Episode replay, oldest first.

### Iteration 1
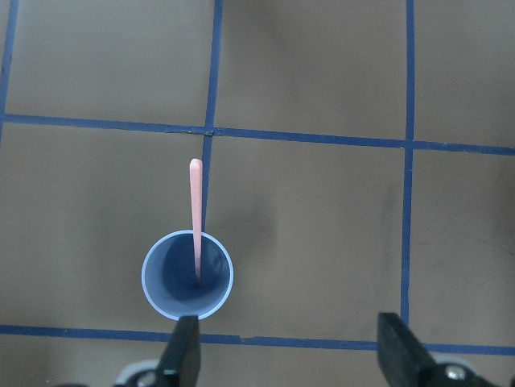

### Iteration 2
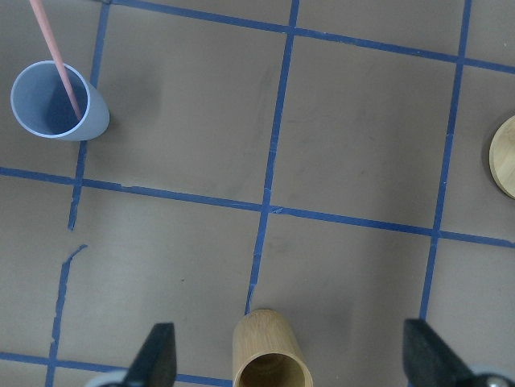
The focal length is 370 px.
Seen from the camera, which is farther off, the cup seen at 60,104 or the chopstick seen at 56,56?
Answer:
The cup.
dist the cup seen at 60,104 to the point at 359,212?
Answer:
Roughly 40.4 cm.
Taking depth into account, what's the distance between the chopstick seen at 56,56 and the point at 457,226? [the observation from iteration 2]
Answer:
Roughly 52.4 cm.
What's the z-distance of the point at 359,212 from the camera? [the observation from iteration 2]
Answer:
Roughly 50.3 cm.
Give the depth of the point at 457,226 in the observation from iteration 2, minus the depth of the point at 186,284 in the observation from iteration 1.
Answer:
8.9 cm.
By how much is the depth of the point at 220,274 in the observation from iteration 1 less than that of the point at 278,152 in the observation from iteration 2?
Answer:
7.6 cm.
